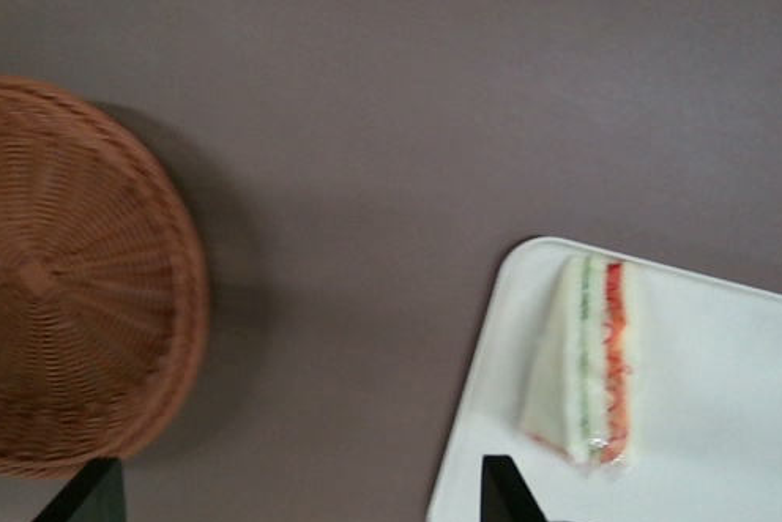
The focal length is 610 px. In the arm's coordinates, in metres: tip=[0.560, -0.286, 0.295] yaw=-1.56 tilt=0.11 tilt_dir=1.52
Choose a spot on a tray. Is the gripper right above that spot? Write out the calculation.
Tray: at (751, 426)
Going straight down, the gripper lands at: (404, 267)
Offset right in the picture ~ 0.256 m
Offset up in the picture ~ -0.117 m
Picture right, in the arm's axes = (cos(yaw), sin(yaw)) = (cos(-1.56), sin(-1.56)) = (0.011, -1.000)
Picture up, in the arm's axes = (-sin(yaw), cos(yaw)) = (1.000, 0.011)
Move = offset right * picture right + offset up * picture up = 0.256 * (0.011, -1.000) + (-0.117) * (1.000, 0.011) = (-0.114, -0.257) m
Target = tip + move = (0.560, -0.286) + (-0.114, -0.257) = (0.446, -0.543) m
Length of the move = sqrt((-0.114)**2 + (-0.257)**2) = 0.281 m
Lined up (within 0.02 m)? 0.281 >= 0.02, so no
